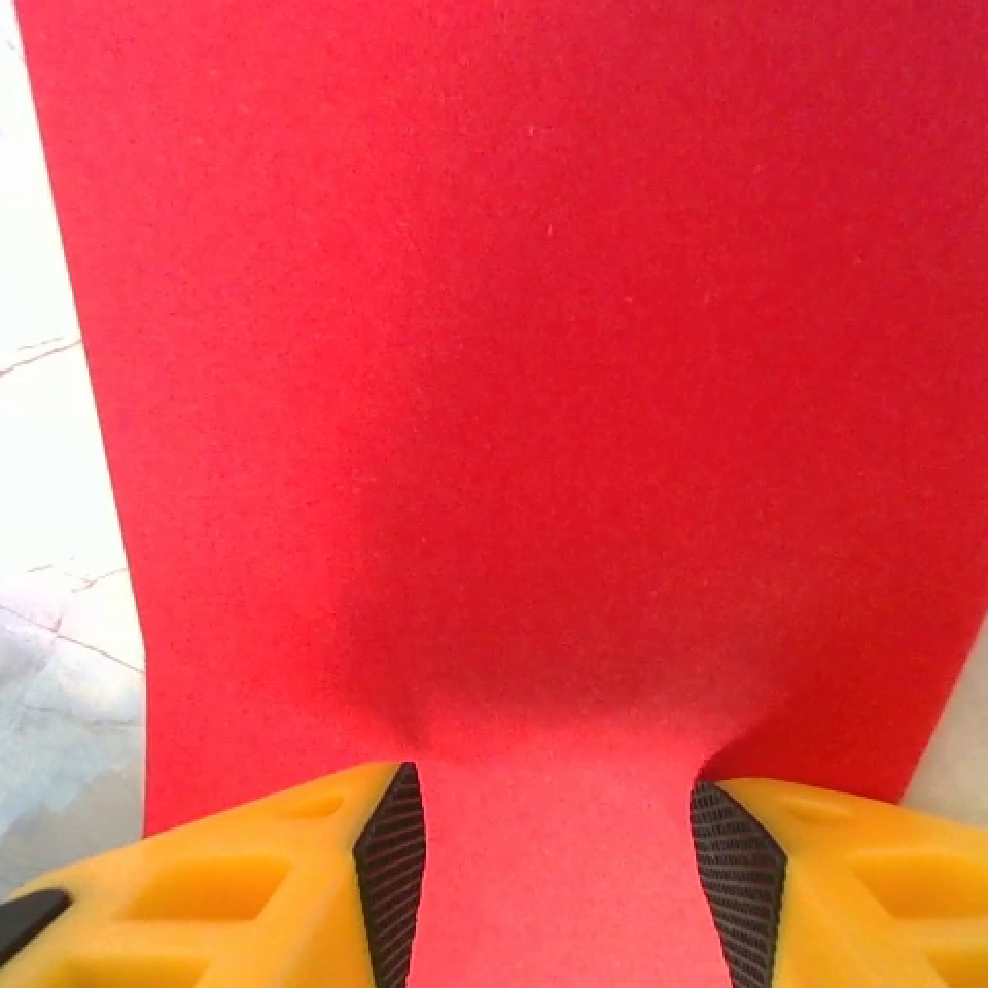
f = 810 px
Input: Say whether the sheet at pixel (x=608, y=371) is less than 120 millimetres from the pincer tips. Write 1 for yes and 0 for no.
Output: 1
